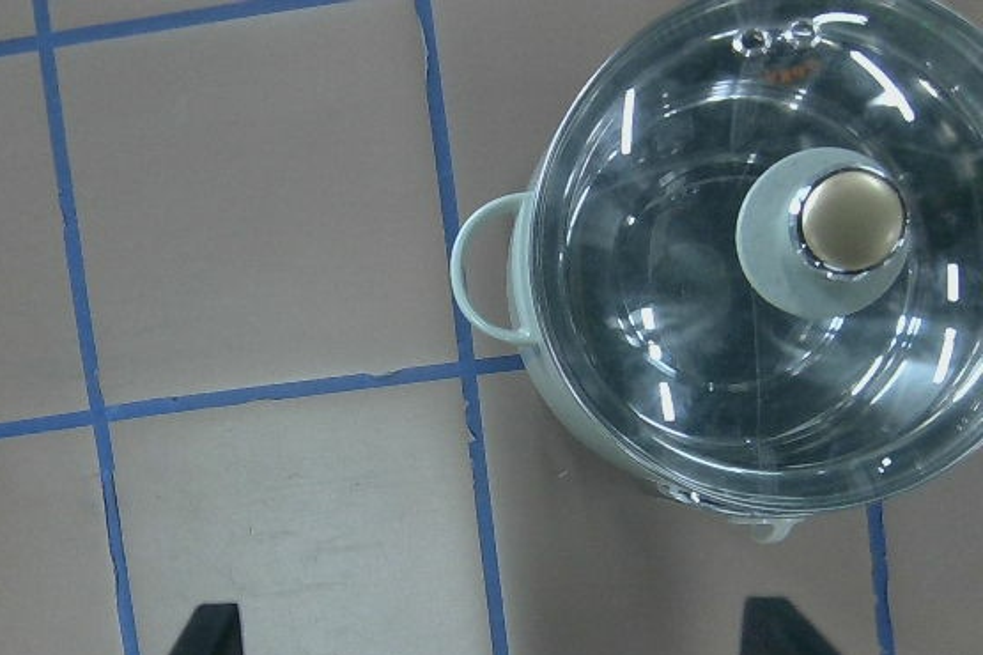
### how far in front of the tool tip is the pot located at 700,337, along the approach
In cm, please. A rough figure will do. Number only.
32

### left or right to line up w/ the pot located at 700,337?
right

